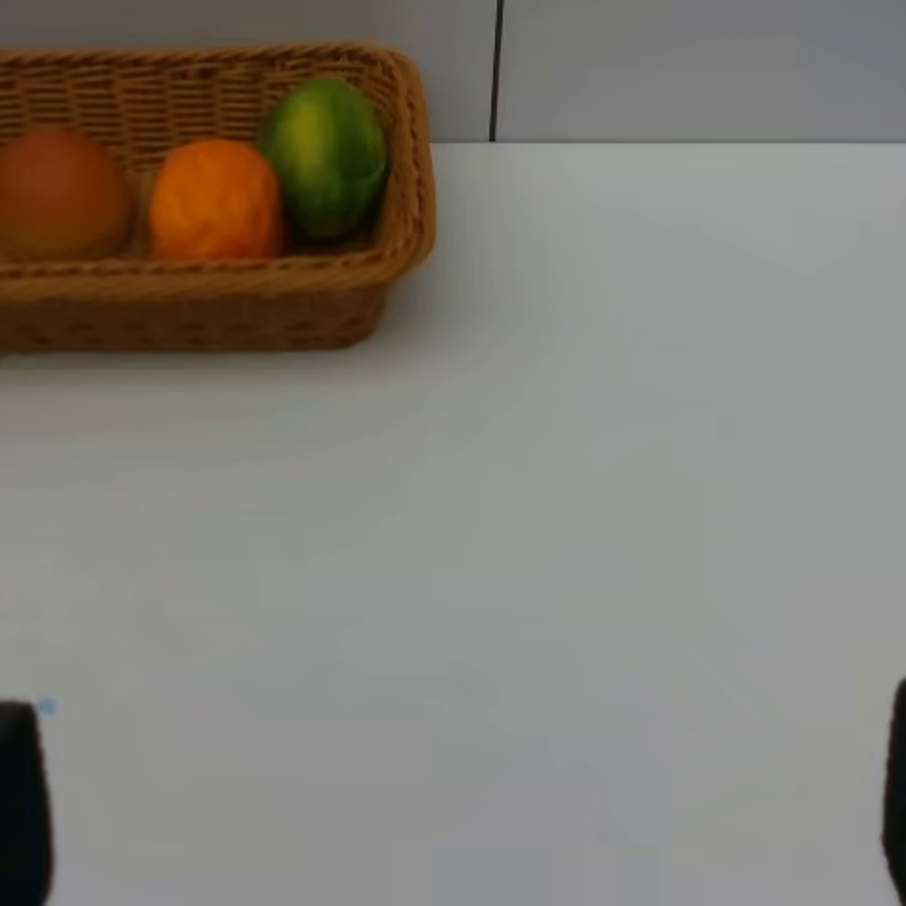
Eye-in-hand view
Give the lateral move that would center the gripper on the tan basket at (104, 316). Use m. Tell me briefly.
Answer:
That's 0.144 metres to the left.
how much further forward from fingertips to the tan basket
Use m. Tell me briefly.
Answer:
Estimated 0.391 metres.
